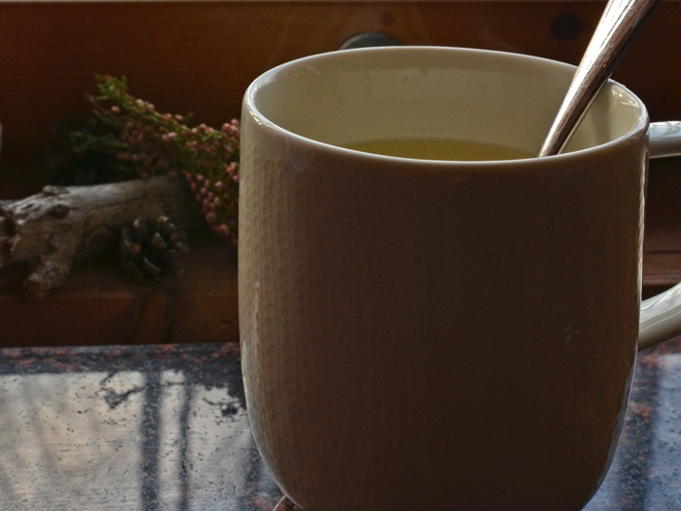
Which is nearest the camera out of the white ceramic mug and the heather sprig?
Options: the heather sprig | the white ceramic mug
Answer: the white ceramic mug
